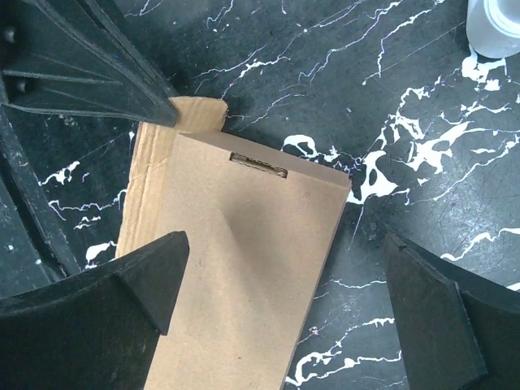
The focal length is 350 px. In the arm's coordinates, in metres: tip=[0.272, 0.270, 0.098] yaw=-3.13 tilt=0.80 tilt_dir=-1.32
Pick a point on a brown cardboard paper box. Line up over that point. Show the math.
Brown cardboard paper box: pixel (253, 201)
Spot straight below the gripper: (298, 228)
Offset right in the picture ≈ -0.023 m
Offset up in the picture ≈ 0.013 m
Picture right, in the arm's axes = (cos(yaw), sin(yaw)) = (cos(-3.13), sin(-3.13)) = (-1.000, -0.012)
Picture up, in the arm's axes = (-sin(yaw), cos(yaw)) = (0.012, -1.000)
Move = offset right × picture right + offset up × picture up = -0.023 × (-1.000, -0.012) + 0.013 × (0.012, -1.000) = (0.023, -0.013) m
Target = tip + move = (0.272, 0.270) + (0.023, -0.013) = (0.295, 0.257) m
Length of the move = √(0.023² + (-0.013)²) = 0.026 m
Lined up before moving (within 0.02 m)? 0.026 ≥ 0.02, so no
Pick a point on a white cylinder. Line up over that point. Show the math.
White cylinder: pixel (500, 36)
Spot straight below the gripper: (298, 228)
Offset right in the picture ≈ 0.089 m
Offset up in the picture ≈ 0.086 m
Picture right, in the arm's axes = (cos(yaw), sin(yaw)) = (cos(-3.13), sin(-3.13)) = (-1.000, -0.012)
Picture up, in the arm's axes = (-sin(yaw), cos(yaw)) = (0.012, -1.000)
Move = offset right × picture right + offset up × picture up = 0.089 × (-1.000, -0.012) + 0.086 × (0.012, -1.000) = (-0.088, -0.087) m
Target = tip + move = (0.272, 0.270) + (-0.088, -0.087) = (0.184, 0.183) m
Length of the move = √((-0.088)² + (-0.087)²) = 0.124 m
Lined up before moving (within 0.02 m)? 0.124 ≥ 0.02, so no
